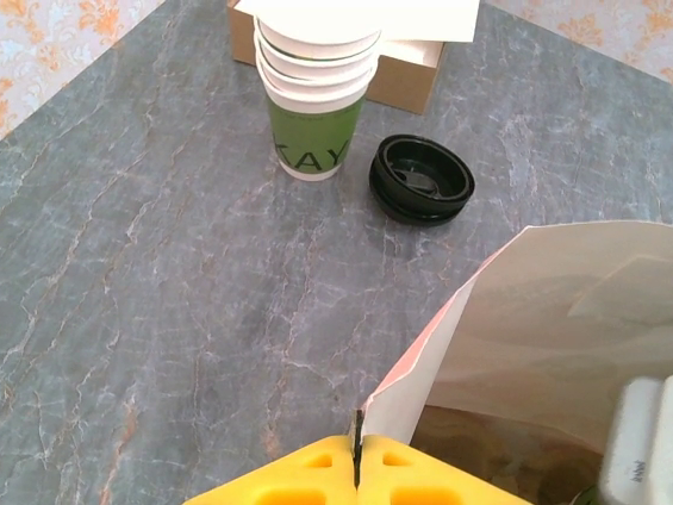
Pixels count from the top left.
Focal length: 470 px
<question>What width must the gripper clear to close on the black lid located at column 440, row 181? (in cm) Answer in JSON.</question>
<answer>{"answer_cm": 8.6}</answer>
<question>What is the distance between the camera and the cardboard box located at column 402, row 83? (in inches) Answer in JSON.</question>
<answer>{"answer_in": 17.6}</answer>
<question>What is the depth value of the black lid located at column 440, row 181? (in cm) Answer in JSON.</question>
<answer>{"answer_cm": 42.2}</answer>
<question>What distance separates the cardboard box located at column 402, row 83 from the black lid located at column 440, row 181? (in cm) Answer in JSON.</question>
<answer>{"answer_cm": 10.7}</answer>
